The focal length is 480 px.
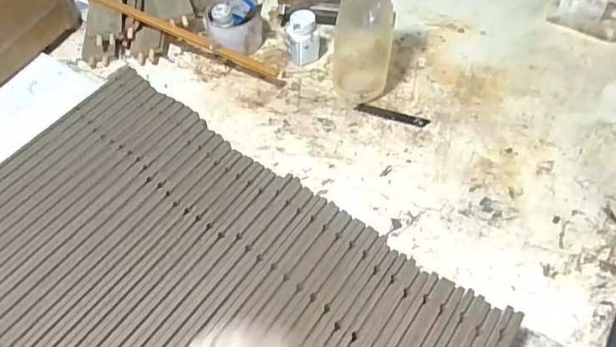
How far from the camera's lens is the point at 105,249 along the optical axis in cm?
44.9

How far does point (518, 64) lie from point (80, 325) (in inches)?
26.19

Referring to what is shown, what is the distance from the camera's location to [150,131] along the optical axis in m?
0.543

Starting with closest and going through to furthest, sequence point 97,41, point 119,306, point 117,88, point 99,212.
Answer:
point 119,306
point 99,212
point 117,88
point 97,41

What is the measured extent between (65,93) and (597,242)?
69.8 cm

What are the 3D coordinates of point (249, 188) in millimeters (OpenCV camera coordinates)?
(-62, 16, 490)

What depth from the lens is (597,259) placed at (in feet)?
1.720

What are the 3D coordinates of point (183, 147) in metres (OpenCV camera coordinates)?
(-0.141, -0.029, 0.530)

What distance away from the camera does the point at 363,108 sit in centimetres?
66.9

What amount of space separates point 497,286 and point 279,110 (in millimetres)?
354

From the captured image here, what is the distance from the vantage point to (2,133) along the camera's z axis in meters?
0.617

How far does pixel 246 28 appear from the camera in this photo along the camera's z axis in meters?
0.709

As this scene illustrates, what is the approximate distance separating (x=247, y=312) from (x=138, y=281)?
0.109 meters

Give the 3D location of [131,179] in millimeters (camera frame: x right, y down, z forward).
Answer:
(-191, 6, 501)

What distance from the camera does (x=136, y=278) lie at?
0.431m

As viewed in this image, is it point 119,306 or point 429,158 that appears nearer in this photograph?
point 119,306

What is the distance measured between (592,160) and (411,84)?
244 millimetres

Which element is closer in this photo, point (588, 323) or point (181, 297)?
point (181, 297)

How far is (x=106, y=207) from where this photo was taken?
479mm

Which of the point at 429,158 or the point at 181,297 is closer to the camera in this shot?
the point at 181,297

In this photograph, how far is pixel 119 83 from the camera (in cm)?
59.0

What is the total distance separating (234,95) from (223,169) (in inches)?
8.37

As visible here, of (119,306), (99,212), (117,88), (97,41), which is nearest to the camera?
(119,306)
